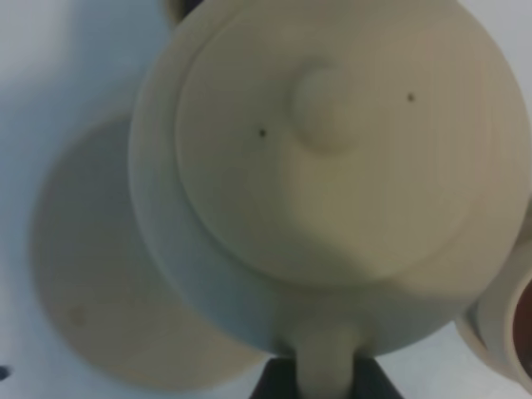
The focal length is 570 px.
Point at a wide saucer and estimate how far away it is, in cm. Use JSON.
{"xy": [90, 286], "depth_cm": 22.7}
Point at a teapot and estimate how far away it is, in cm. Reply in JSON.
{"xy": [332, 171], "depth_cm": 10.4}
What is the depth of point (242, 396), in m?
0.234
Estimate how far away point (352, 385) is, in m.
0.106
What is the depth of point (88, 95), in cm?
22.7
